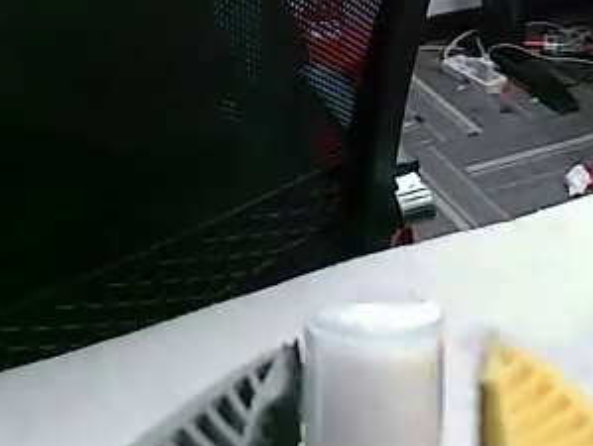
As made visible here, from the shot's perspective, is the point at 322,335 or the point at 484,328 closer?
the point at 322,335

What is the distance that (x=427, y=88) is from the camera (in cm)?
203.9

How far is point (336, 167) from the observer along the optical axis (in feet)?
2.081

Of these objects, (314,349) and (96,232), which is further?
(96,232)

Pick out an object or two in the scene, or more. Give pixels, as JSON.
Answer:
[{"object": "black mesh chair", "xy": [96, 92]}]

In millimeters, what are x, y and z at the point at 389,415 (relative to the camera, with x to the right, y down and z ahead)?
(12, 25, 116)

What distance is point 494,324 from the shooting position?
36.2 centimetres

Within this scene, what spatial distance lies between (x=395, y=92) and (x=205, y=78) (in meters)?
0.149

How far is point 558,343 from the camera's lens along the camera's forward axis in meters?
0.351

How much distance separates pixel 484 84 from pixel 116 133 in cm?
165.3

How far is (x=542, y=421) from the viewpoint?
104mm

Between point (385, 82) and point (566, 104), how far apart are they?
1.458 meters

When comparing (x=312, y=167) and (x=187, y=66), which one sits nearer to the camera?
(x=187, y=66)

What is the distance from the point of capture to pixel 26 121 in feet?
1.525

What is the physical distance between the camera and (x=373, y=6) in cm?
52.1

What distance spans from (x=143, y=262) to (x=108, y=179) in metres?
0.071

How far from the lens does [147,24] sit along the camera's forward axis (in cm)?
44.8

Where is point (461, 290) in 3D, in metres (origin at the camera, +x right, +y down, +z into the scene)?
(0.070, 0.029, 0.380)
